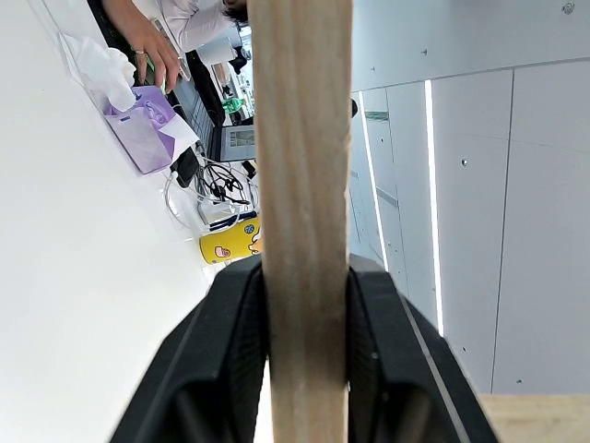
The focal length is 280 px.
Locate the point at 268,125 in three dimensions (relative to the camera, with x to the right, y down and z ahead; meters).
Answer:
(-0.008, -0.029, 0.069)

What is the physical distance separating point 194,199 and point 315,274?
0.672 meters

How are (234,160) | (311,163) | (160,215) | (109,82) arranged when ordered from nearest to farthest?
(311,163) → (109,82) → (160,215) → (234,160)

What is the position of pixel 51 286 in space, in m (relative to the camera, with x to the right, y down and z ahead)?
(-0.213, 0.038, 0.237)

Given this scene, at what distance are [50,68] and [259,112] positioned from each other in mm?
409

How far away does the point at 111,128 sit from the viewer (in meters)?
0.414

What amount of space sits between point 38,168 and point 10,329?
0.153 metres

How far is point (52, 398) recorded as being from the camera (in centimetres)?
20.7

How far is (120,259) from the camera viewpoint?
0.338m

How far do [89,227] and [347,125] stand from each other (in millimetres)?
338

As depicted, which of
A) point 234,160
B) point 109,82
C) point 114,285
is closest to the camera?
point 114,285

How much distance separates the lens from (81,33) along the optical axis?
40.2 cm

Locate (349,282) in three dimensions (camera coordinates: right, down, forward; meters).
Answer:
(0.013, 0.011, 0.075)

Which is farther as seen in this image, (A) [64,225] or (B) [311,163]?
(A) [64,225]

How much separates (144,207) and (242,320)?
445 millimetres

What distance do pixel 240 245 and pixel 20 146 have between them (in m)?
0.398

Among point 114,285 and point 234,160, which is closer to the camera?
point 114,285

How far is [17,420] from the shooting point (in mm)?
177

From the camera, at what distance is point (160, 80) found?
1.930 feet

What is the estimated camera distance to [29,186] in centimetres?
24.5

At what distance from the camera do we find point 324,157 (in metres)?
0.069

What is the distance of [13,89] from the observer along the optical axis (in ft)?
0.837

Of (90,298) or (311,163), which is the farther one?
(90,298)
